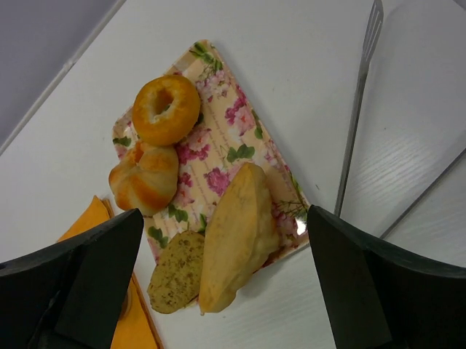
To close the horizontal gap between the ridged orange bun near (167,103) and the gripper by moving only the ridged orange bun, should it be shifted left or right? Return JSON.
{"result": "right"}
In a sideways sweep starting at the far left edge of the camera view, does the gripper line up with the ridged orange bun before or after its current spot? Return JSON.
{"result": "before"}
